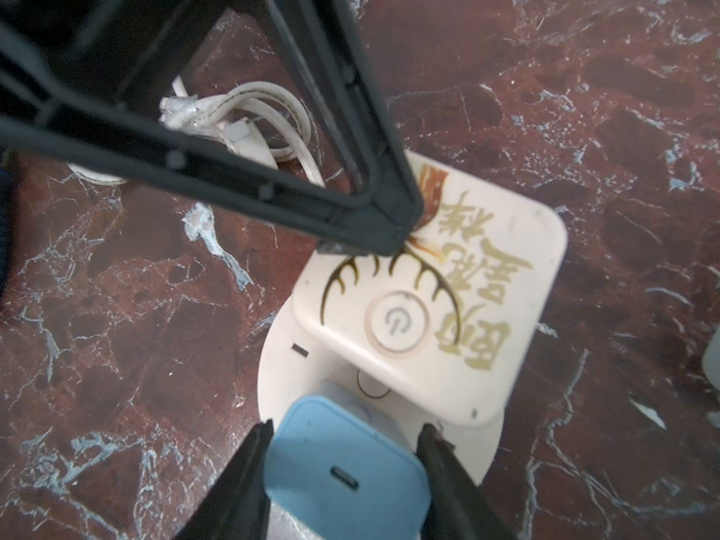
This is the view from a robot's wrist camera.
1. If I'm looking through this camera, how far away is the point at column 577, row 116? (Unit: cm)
17.7 centimetres
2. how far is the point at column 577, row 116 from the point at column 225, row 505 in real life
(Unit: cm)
22.7 centimetres
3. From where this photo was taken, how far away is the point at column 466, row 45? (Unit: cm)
19.6 centimetres
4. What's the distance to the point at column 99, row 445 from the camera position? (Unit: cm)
16.2 centimetres
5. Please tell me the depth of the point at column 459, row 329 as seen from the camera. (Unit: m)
0.071 metres
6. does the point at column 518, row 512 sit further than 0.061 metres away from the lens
yes
